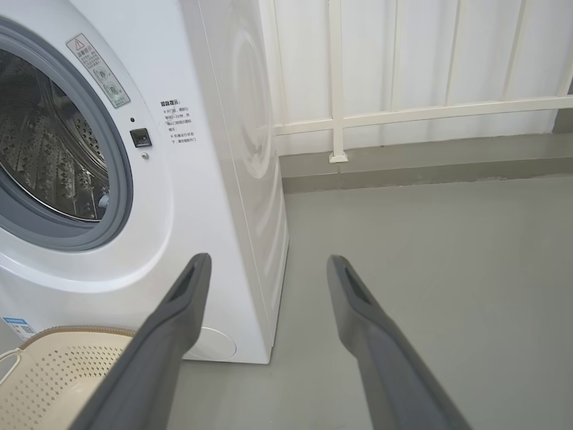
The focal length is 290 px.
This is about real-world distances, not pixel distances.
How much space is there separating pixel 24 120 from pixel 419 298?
87.2 cm

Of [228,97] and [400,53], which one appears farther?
[400,53]

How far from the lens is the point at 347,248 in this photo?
81.8cm

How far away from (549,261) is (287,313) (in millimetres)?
601

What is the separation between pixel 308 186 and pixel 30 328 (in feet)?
2.880

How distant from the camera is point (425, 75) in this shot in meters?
1.006

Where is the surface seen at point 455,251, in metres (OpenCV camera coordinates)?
(0.417, 0.089, 0.760)

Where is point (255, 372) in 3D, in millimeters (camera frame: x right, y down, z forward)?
(-57, 295, 547)

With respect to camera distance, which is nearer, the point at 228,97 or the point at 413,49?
the point at 228,97

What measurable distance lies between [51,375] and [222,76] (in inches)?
25.00

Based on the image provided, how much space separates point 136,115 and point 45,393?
1.873 feet

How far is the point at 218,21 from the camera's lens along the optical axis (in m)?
0.328

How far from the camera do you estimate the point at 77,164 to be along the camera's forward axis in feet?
1.888

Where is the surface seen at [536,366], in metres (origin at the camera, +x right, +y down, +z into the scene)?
(0.415, 0.251, 0.505)

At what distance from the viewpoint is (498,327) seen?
1.884 ft

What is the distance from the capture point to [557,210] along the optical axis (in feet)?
2.761

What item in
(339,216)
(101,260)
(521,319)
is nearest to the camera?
(101,260)

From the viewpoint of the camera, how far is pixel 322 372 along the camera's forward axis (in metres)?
0.536

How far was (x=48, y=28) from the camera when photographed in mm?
277

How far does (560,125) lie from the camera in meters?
1.143

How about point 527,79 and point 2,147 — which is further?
point 527,79

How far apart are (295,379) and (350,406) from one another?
9.9 centimetres

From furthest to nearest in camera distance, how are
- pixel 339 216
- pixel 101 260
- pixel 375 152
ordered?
pixel 375 152, pixel 339 216, pixel 101 260
